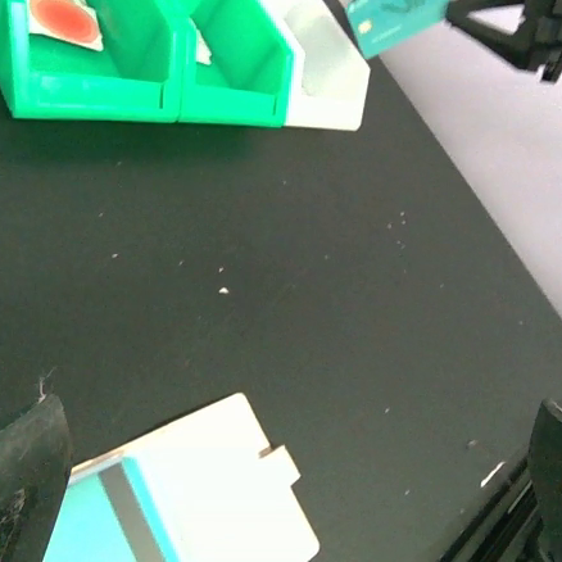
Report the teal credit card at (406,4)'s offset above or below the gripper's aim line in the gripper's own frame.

up 8.2 cm

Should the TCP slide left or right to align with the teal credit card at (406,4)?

right

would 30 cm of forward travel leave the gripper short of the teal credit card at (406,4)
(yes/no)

yes

